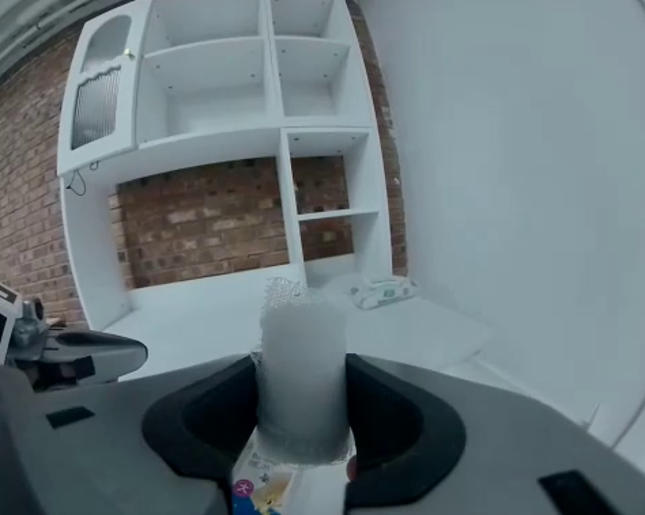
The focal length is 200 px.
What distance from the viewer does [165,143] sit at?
1.354 feet

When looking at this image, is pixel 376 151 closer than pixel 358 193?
Yes

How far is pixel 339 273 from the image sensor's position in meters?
0.824

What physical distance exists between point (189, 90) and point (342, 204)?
0.775 meters

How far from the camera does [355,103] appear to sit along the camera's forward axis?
0.584 meters

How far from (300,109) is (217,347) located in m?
0.852

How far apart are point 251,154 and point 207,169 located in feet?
0.683

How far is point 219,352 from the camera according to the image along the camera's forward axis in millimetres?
380

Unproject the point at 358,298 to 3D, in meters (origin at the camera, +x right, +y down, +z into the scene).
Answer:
(0.092, 0.104, 0.515)

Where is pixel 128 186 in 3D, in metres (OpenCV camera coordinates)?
(-0.786, -0.287, 0.614)

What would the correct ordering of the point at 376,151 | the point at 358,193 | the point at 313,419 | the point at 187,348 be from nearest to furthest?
1. the point at 313,419
2. the point at 187,348
3. the point at 376,151
4. the point at 358,193

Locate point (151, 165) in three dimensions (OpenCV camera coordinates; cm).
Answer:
(-55.3, -30.1, 51.1)

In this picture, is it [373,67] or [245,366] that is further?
[373,67]

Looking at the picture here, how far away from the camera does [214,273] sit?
0.776 m

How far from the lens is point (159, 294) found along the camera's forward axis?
664 mm

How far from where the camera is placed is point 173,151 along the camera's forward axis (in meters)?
0.475

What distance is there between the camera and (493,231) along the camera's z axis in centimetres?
52.0

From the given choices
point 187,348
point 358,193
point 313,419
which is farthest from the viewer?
point 358,193

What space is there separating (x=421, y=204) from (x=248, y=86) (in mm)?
852

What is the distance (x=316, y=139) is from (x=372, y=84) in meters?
0.611

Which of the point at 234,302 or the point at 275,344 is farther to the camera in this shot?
the point at 234,302

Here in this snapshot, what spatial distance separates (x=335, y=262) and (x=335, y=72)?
760mm

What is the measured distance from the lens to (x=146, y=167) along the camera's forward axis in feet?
1.699
